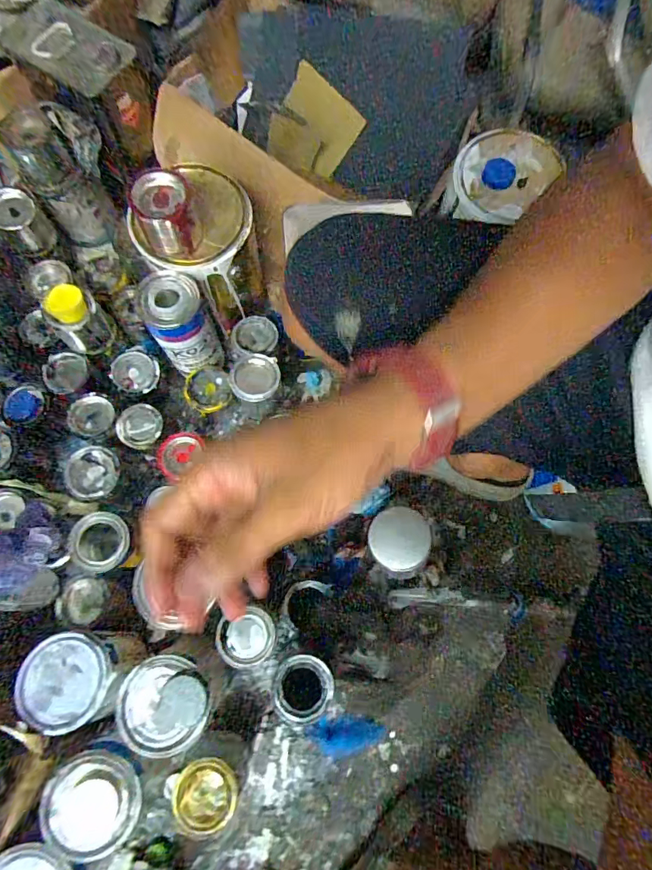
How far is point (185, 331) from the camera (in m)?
0.599
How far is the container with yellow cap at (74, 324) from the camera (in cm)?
65.4
